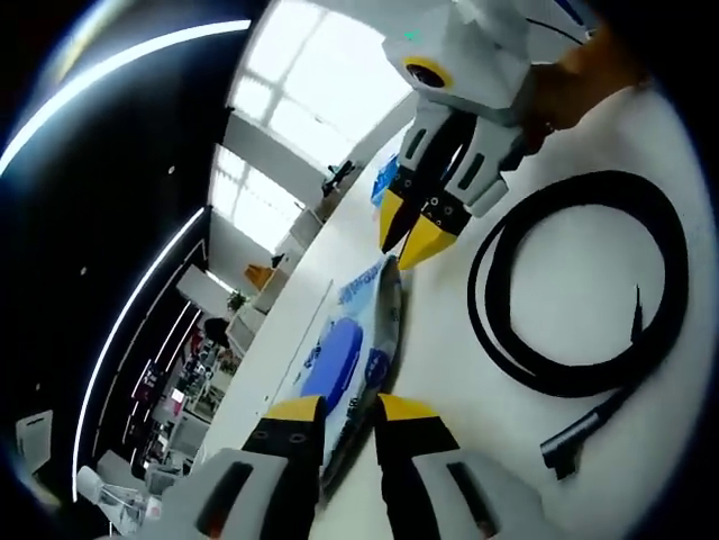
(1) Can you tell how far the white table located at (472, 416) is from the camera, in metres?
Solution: Around 0.094 metres
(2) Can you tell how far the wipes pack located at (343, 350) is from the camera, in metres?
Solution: Around 0.188 metres
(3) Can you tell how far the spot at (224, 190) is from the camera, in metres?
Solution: Around 3.418 metres
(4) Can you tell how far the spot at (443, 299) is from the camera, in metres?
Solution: Around 0.167 metres
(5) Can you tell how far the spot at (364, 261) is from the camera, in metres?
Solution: Around 0.352 metres
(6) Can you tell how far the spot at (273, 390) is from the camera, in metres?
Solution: Around 0.341 metres
